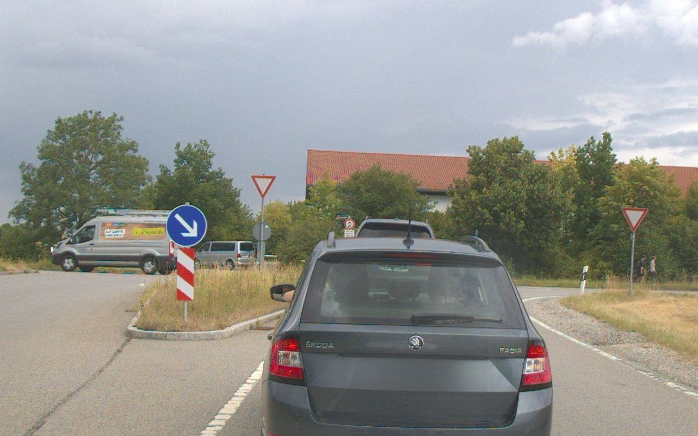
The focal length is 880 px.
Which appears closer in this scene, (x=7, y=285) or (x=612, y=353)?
(x=612, y=353)

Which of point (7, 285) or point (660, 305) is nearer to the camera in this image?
point (7, 285)

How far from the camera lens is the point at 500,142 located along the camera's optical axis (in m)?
52.5

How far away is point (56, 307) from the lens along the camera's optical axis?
668 inches

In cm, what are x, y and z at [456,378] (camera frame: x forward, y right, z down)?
(439, 54, 77)

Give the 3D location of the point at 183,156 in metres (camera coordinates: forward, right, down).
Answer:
(66.30, -12.39, -4.40)

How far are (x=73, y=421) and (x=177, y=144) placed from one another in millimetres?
61014

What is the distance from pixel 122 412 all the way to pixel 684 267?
49.0m

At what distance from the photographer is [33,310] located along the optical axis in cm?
1640

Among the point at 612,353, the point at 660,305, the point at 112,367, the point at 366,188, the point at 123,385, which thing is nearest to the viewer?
the point at 123,385

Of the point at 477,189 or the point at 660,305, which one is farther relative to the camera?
the point at 477,189

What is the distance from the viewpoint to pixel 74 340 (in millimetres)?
12045

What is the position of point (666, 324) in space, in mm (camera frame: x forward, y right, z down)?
(18204, 6670, 2147)

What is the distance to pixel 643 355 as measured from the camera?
12728 mm

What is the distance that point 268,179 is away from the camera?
28.8m

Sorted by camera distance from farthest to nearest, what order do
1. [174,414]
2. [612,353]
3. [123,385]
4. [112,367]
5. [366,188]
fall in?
[366,188] → [612,353] → [112,367] → [123,385] → [174,414]

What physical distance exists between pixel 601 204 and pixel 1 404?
162 feet

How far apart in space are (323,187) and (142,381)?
54247 mm

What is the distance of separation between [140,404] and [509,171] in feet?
152

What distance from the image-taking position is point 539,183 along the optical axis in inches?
2000

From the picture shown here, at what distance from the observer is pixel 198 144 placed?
68572 millimetres

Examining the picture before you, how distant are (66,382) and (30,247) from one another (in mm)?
43634

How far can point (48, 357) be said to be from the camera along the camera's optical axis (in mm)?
10438
